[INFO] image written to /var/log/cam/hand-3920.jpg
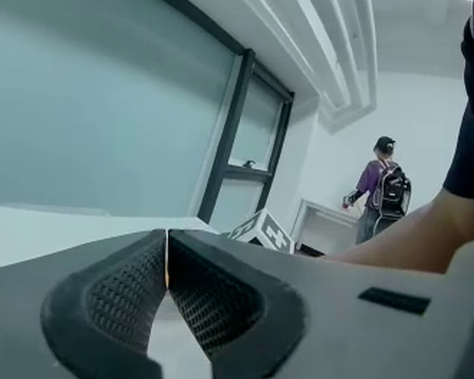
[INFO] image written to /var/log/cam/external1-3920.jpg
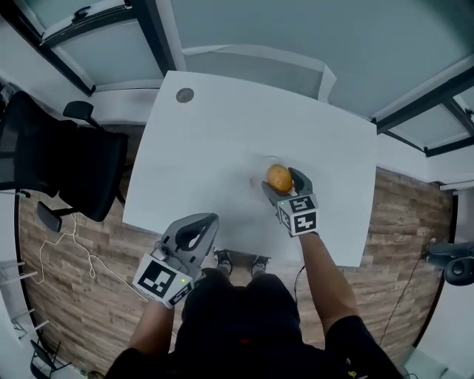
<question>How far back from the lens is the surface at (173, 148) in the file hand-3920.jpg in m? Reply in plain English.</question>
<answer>The estimated depth of the surface at (173, 148) in the file hand-3920.jpg from the camera is 1.28m.</answer>
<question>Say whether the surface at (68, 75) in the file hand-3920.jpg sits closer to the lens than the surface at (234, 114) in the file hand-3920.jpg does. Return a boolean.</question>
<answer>true</answer>
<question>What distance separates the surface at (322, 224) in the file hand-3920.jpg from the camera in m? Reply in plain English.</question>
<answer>The camera depth at the surface at (322, 224) in the file hand-3920.jpg is 2.80m.</answer>
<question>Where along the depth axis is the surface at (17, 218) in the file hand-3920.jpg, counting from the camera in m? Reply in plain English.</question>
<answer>The photo places the surface at (17, 218) in the file hand-3920.jpg at a depth of 0.35m.</answer>
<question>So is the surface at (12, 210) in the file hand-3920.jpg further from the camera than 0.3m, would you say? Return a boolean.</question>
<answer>true</answer>
